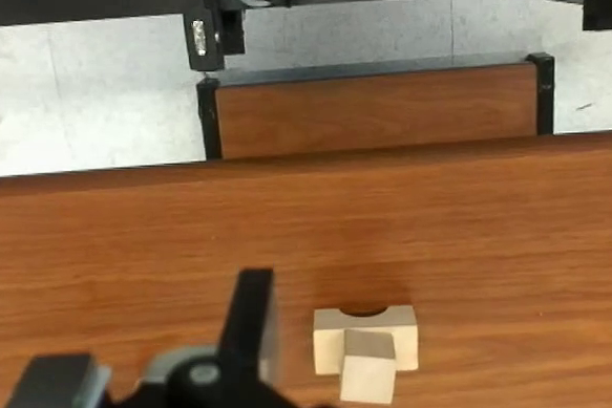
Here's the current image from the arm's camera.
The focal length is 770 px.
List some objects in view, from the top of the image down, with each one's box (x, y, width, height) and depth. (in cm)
wooden cube block: [313, 305, 106, 69]; 45.3 cm
wooden cube block: [340, 330, 56, 75]; 43.1 cm

